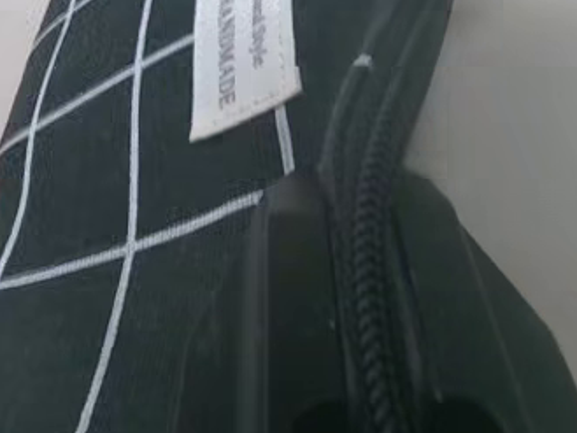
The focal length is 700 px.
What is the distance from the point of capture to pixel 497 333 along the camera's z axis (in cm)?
6.4

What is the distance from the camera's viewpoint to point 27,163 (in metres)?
0.165

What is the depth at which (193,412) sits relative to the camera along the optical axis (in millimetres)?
63

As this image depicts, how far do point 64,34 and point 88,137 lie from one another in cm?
6.4

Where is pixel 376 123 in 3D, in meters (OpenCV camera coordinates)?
(0.011, -0.011, 0.083)

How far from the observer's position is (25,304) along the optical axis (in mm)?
134

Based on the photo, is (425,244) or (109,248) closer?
(425,244)

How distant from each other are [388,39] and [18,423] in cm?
8.6

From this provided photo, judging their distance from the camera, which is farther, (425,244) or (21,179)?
(21,179)

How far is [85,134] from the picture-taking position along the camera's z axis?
154mm

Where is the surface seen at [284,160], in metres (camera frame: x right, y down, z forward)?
(0.000, -0.009, 0.112)

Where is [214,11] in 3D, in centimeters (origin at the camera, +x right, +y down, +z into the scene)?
(-1.6, -4.5, 14.7)

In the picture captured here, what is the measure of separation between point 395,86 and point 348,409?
0.043 meters

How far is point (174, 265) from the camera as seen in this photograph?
0.117 metres

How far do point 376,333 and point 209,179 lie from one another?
0.208ft

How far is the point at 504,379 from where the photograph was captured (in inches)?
2.38

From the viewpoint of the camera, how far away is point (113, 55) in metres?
0.166

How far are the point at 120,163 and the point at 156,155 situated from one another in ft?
0.035

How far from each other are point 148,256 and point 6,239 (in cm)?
4.9

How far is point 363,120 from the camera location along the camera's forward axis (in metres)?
0.084
